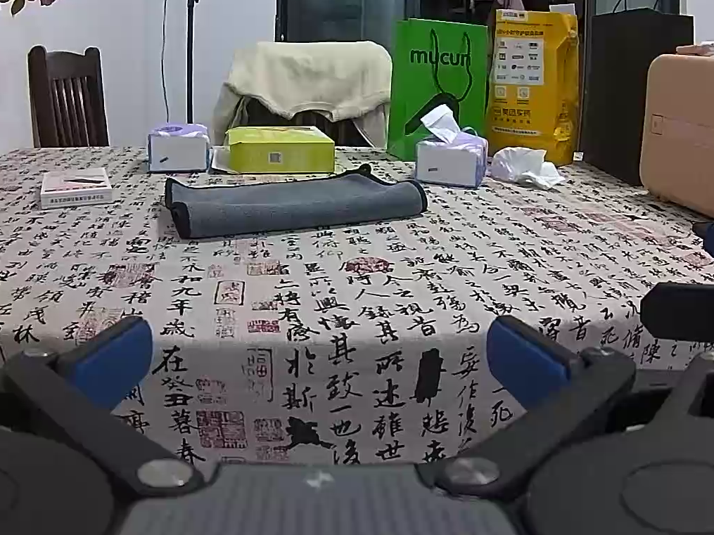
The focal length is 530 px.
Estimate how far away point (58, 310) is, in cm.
36.7
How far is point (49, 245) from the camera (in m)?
0.494
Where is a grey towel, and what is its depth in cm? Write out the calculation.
Position in the image: (296, 204)
Edge pixels: (168, 210), (425, 192)
Size in pixels = √((425 - 168)² + (210 - 192)²) = 258 px
True size ≈ 30.6 cm
Depth = focal length × true size / size in pixels = 530 × 30.6 / 258 = 62.9 cm
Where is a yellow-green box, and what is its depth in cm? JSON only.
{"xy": [280, 147], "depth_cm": 85.0}
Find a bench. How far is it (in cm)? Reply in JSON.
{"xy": [324, 306], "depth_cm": 40.0}
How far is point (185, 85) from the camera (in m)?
2.156
